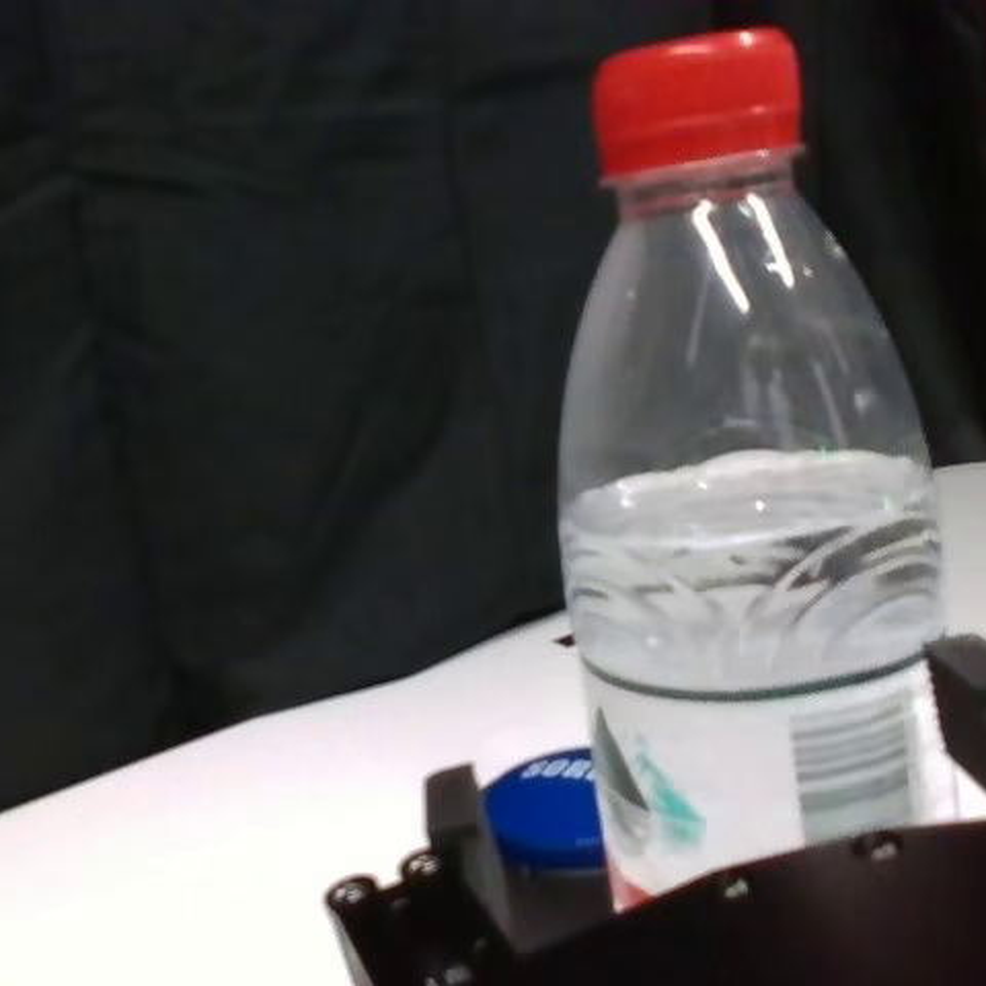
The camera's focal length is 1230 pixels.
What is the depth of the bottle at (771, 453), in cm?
19.8
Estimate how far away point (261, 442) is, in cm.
55.5
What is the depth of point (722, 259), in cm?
19.8
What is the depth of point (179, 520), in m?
0.556
